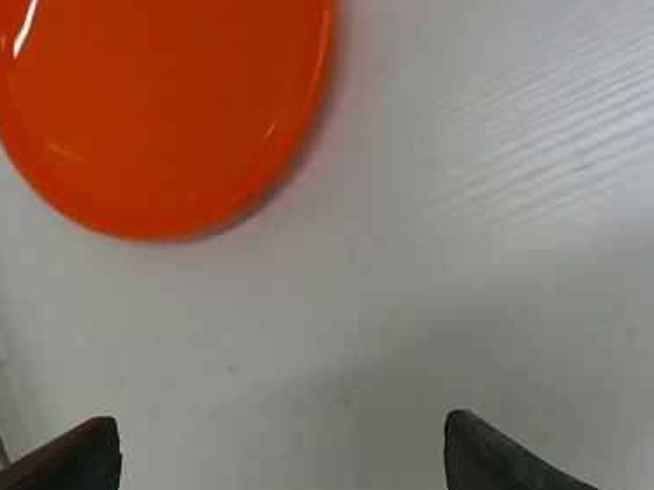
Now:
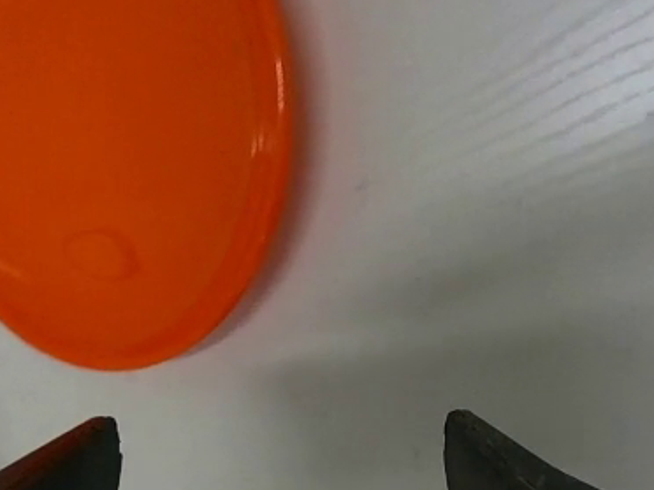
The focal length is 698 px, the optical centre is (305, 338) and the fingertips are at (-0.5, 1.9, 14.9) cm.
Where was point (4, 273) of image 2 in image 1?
[57, 153]
